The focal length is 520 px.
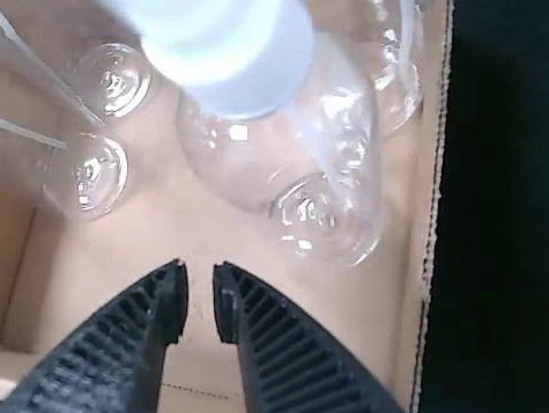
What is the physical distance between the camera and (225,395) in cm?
17.4

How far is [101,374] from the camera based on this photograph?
9.2cm

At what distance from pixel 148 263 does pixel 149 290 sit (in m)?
0.080

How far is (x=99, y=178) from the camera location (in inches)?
8.13

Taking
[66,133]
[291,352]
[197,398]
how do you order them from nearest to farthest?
[291,352] → [197,398] → [66,133]

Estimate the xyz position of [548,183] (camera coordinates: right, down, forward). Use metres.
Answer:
(0.085, -0.007, 0.173)

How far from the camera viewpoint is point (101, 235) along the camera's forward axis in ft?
0.661

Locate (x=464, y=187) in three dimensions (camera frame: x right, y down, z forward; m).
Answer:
(0.062, -0.006, 0.178)

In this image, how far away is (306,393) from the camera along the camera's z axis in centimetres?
9.2

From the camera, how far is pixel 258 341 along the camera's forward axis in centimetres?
10.4

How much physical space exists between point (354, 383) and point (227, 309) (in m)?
0.036

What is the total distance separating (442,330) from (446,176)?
0.050m

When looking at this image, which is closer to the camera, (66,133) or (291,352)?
(291,352)

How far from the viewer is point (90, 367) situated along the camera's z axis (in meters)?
0.093

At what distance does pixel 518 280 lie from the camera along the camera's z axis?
0.547 feet

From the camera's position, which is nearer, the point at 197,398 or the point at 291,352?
the point at 291,352

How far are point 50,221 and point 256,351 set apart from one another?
0.464 ft

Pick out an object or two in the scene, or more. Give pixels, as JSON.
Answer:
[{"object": "cardboard box", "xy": [422, 229]}]
